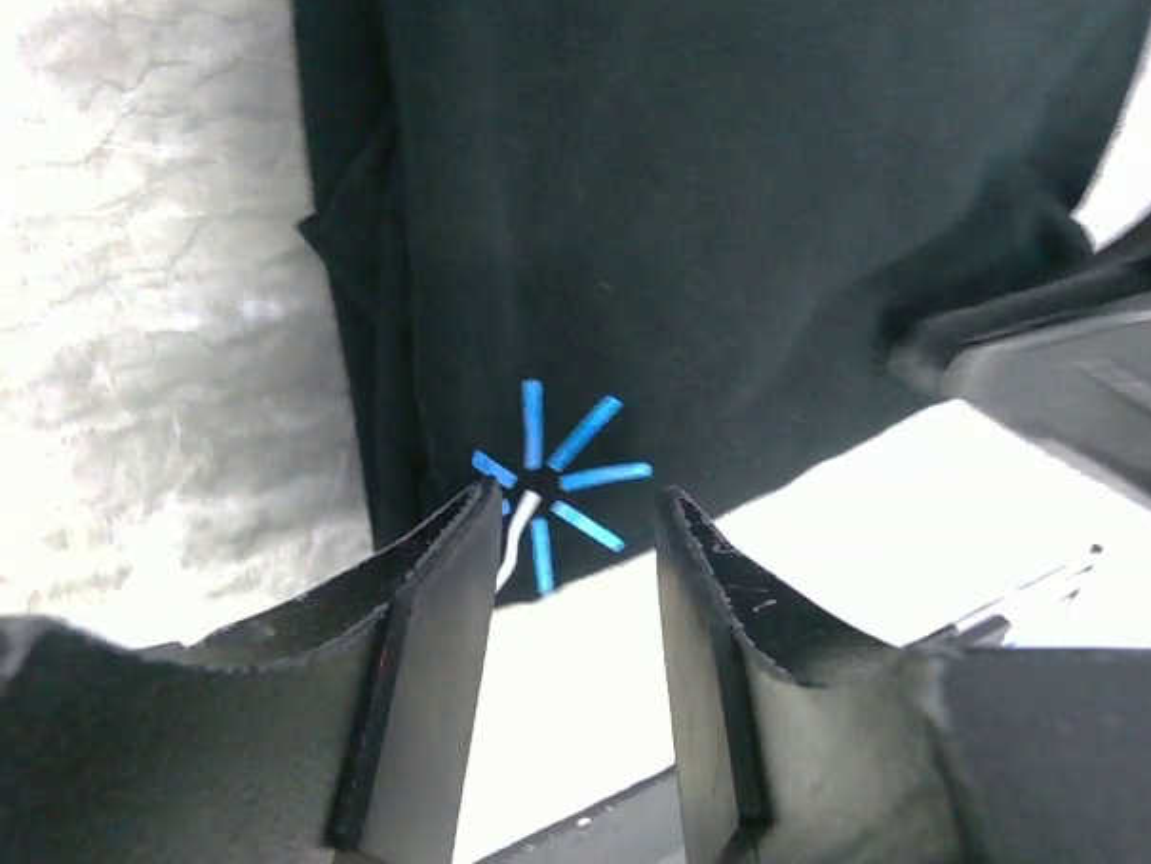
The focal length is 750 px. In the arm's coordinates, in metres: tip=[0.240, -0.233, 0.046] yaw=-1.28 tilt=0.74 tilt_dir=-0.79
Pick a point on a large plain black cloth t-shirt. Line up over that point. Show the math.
Large plain black cloth t-shirt: pixel (643, 196)
Where the gripper would land: (510, 444)
Gap right in the picture ≈ 0.039 m
Gap up in the picture ≈ 0.048 m
Picture right, in the arm's axes = (cos(yaw), sin(yaw)) = (cos(-1.28), sin(-1.28)) = (0.287, -0.958)
Picture up, in the arm's axes = (-sin(yaw), cos(yaw)) = (0.958, 0.287)
Move = gap right * picture right + gap up * picture up = 0.039 * (0.287, -0.958) + 0.048 * (0.958, 0.287) = (0.057, -0.024) m
Goal = tip + move = (0.240, -0.233) + (0.057, -0.024) = (0.297, -0.257) m
Distance to move = sqrt(0.057^2 + (-0.024)^2) = 0.062 m
Lined up before moving (within 0.02 m)? 0.062 >= 0.02, so no
